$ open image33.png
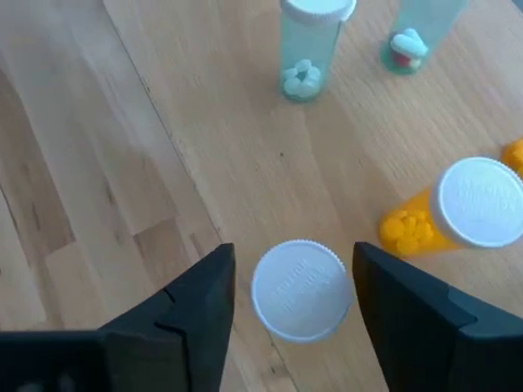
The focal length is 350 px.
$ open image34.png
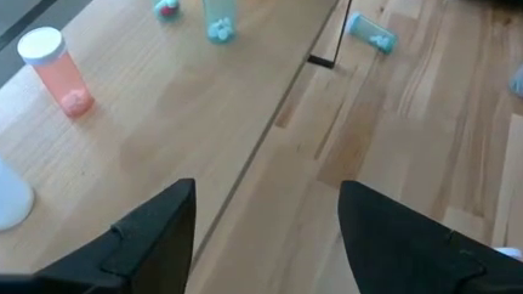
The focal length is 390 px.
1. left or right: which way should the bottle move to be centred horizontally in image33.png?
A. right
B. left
B
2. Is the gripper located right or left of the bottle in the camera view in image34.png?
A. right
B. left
A
